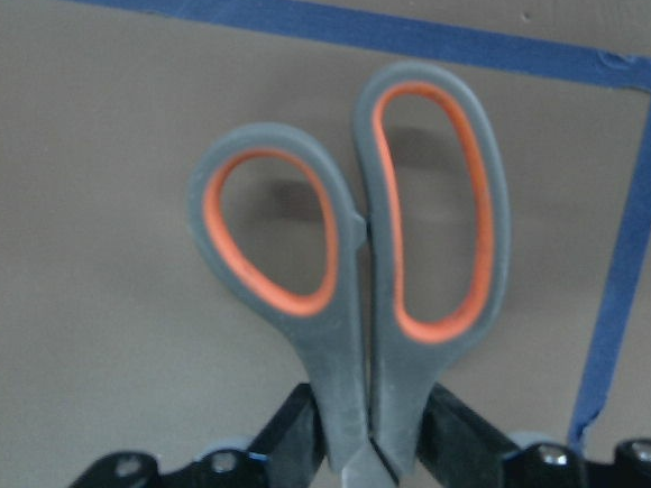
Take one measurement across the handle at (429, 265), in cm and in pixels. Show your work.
True size ≈ 4.0 cm
Edges: (375, 269), (507, 261)
Size in the image = √((507 - 375)² + (269 - 261)²) = 132 px
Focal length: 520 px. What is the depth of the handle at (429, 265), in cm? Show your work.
Distance = focal length · true size / size in the image = 520 · 4.0 / 132 = 15.8 cm
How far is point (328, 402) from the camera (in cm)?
14.9
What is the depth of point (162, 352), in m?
0.164
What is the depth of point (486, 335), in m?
0.163
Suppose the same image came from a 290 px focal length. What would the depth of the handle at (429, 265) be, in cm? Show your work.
Distance = focal length · true size / size in the image = 290 · 4.0 / 132 = 8.8 cm
